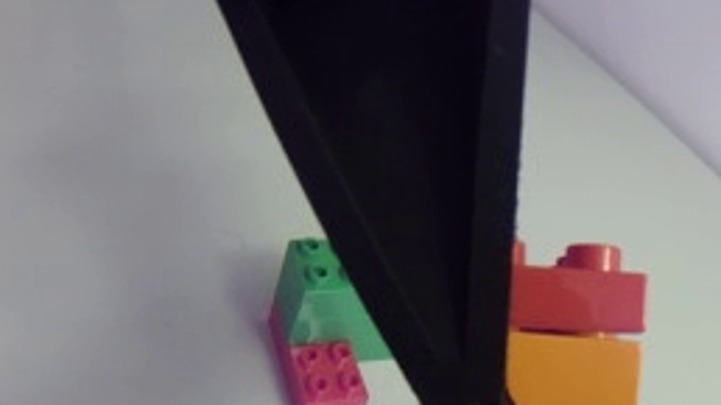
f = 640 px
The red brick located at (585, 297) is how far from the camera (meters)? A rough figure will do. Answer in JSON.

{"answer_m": 0.09}

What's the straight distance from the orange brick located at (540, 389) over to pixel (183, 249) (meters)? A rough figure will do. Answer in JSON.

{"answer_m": 0.28}

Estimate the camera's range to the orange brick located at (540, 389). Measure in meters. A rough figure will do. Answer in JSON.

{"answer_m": 0.09}

